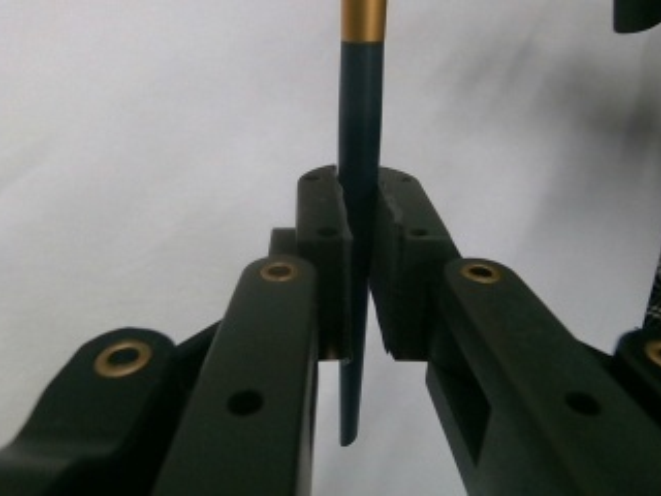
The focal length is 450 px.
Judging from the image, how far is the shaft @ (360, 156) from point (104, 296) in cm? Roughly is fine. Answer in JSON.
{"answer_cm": 13}
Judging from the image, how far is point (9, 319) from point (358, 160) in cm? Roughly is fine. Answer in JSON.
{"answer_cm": 15}
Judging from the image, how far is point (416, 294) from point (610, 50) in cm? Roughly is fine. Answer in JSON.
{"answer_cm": 35}
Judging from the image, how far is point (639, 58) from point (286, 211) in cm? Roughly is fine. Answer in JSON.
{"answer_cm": 30}
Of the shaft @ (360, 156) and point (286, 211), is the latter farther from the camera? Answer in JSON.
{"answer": true}
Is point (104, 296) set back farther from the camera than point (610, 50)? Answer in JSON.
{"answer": false}
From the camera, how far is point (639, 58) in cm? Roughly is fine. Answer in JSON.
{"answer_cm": 33}
